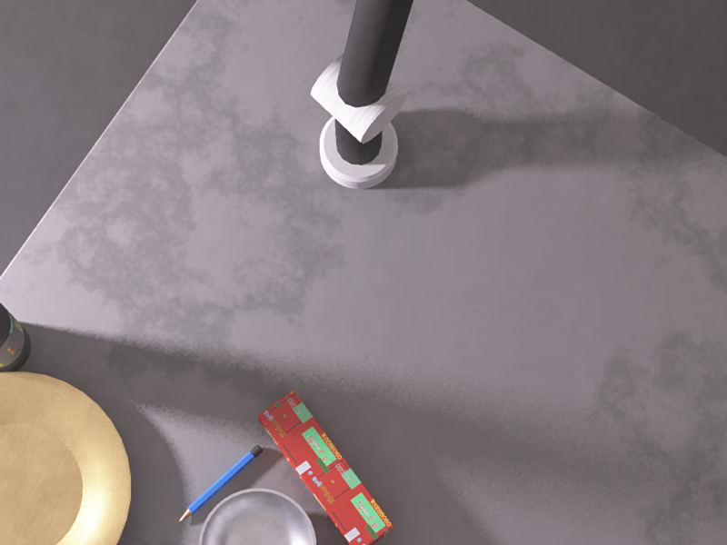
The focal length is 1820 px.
further back: point <88, 478> or point <663, 34> ... Point <663, 34>
the box at <325, 471> z-depth ... 1.87 metres
distance camera to the pencil at <223, 481> ... 1.90 metres
